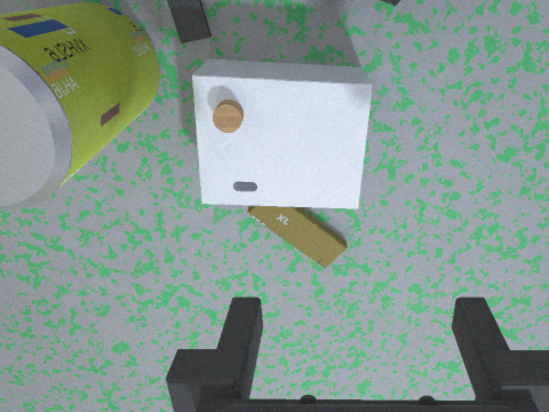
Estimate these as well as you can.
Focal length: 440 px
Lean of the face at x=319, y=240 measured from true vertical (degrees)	90
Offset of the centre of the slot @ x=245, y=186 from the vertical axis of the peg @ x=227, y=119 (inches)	1.7
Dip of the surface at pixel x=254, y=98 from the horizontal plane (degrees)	0
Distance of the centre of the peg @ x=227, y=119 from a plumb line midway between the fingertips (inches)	3.1
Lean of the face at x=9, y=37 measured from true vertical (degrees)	0
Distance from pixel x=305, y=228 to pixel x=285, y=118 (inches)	3.8
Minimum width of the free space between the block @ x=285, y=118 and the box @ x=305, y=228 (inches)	0.3
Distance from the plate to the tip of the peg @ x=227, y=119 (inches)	0.4
